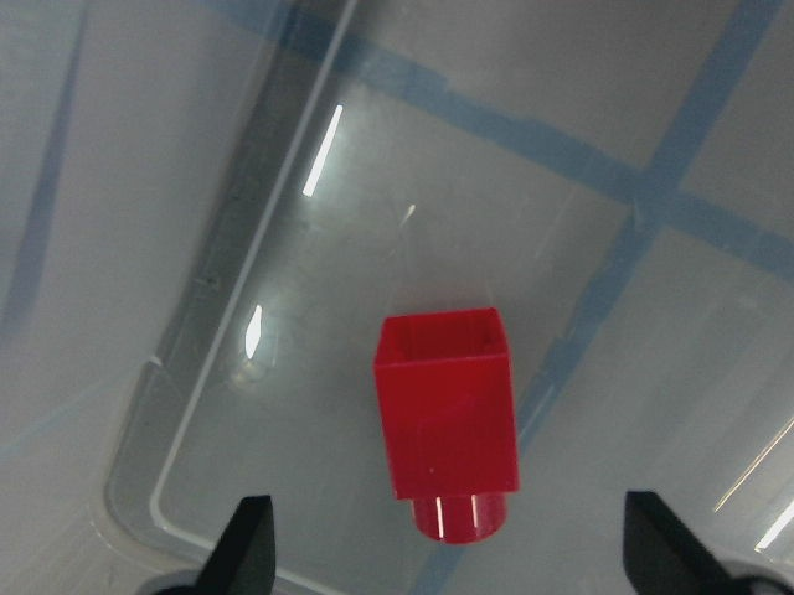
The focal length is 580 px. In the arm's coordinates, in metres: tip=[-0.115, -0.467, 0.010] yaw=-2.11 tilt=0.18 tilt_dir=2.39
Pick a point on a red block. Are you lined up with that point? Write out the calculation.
Red block: at (447, 415)
Spot straight below the gripper: (444, 505)
Offset right in the image ~ 0.000 m
Offset up in the image ~ 0.037 m
Image right, in the arm's axes = (cos(yaw), sin(yaw)) = (cos(-2.11), sin(-2.11)) = (-0.513, -0.858)
Image up, in the arm's axes = (-sin(yaw), cos(yaw)) = (0.858, -0.513)
Move = offset right * image right + offset up * image up = 0.000 * (-0.513, -0.858) + 0.037 * (0.858, -0.513) = (0.032, -0.019) m
Target = tip + move = (-0.115, -0.467) + (0.032, -0.019) = (-0.083, -0.486) m
Length of the move = sqrt(0.032**2 + (-0.019)**2) = 0.037 m
Lined up (within 0.02 m)? 0.037 >= 0.02, so no
